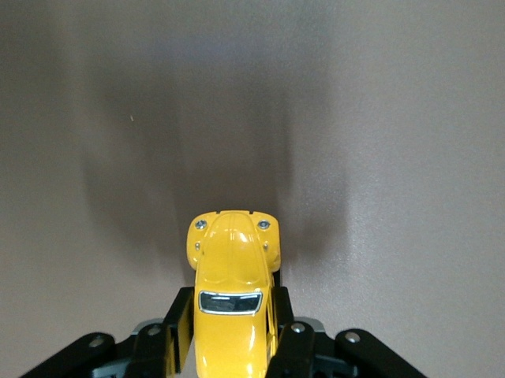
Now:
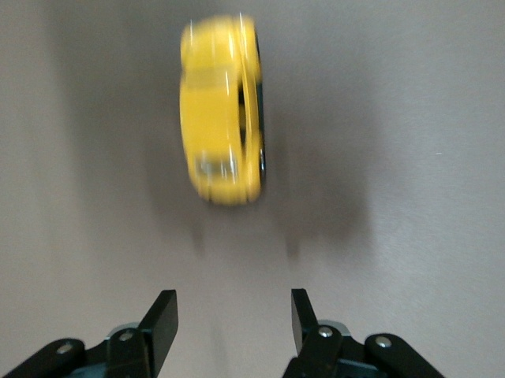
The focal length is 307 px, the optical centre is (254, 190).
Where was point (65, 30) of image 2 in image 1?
[62, 324]
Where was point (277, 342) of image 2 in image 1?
out of view
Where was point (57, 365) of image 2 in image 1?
on the gripper
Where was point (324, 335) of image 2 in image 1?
on the gripper
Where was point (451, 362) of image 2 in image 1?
out of view
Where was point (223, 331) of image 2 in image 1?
out of view
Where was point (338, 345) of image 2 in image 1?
on the gripper
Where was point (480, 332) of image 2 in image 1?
out of view
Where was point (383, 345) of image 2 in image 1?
on the gripper
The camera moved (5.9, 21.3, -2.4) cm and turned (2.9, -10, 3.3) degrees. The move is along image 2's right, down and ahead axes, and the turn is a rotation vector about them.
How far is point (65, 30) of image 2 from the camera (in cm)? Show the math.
Same point in image 1: (62, 324)
Lens distortion: small
With the camera's turn undone = (62, 324) rotated by (-2.9, 10, -3.3) degrees = (134, 339)
Disparity in y = 339 - 30 = 309 px
Pixels from centre = 339 - 190 = 149 px
Depth = (focal length · move down - pixels from centre · move ahead) / disparity = (307 · 21.3 - 149 · (-2.4)) / 309 = (6539.1 - (-357.6)) / 309 = 6896.7 / 309 = 22.3 cm
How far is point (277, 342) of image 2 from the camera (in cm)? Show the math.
Same point in image 1: out of view, so can't triangulate
Estimated depth ≈ 19.9 cm
